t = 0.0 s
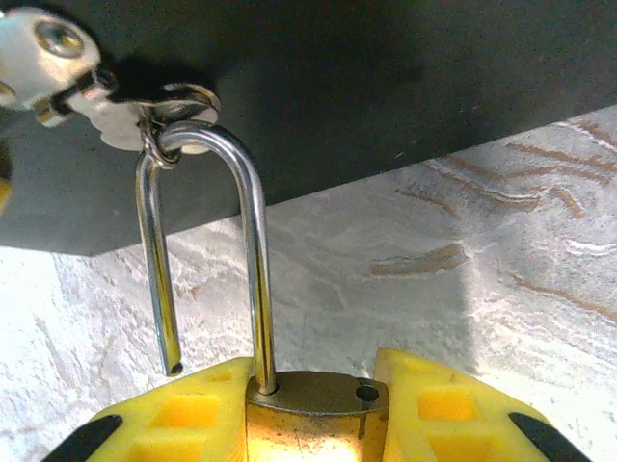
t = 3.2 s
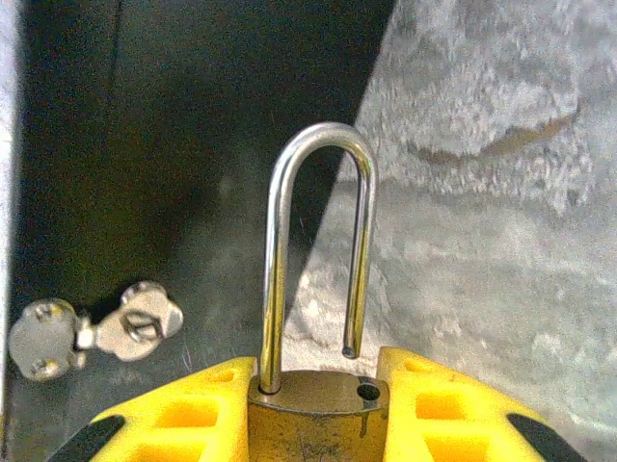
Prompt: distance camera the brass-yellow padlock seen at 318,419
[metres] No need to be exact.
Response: 0.07 m

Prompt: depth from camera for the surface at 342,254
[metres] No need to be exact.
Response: 0.12 m

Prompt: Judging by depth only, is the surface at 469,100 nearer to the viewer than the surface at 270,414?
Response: no

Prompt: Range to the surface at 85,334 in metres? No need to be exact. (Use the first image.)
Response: 0.16 m

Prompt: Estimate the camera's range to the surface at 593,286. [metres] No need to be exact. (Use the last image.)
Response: 0.07 m

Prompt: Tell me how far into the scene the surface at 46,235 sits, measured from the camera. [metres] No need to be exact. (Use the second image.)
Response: 0.08 m

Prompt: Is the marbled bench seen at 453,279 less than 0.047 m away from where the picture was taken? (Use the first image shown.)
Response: no

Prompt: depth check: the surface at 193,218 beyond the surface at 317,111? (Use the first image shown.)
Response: yes

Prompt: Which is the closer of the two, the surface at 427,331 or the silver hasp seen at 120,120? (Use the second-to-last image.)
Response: the silver hasp seen at 120,120

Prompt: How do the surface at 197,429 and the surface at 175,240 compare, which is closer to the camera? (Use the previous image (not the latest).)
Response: the surface at 197,429

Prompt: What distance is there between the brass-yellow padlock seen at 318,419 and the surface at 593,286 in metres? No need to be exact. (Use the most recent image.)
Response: 0.06 m

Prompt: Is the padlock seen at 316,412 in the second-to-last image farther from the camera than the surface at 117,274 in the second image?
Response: no

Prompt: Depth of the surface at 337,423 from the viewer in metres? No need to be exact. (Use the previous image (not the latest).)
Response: 0.07 m

